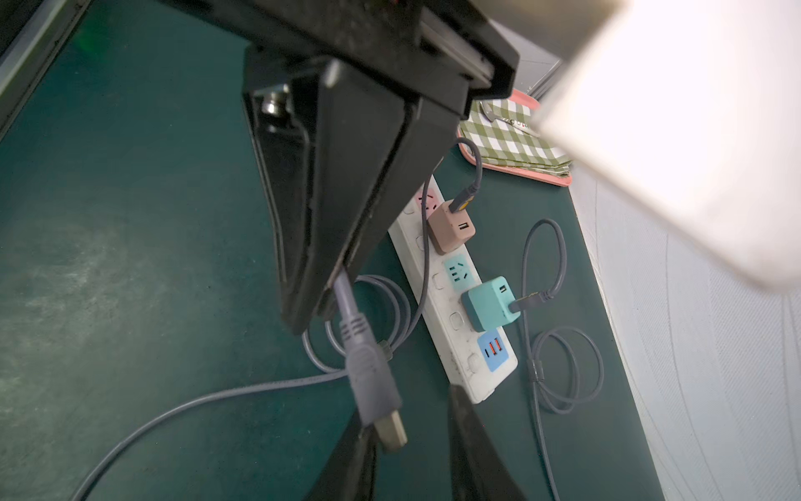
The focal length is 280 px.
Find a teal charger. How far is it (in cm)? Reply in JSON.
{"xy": [488, 299], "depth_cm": 27.6}
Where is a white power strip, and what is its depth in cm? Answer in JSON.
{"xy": [479, 360], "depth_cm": 29.3}
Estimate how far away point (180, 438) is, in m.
0.18
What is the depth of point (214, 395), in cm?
19.3
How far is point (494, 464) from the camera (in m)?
0.06
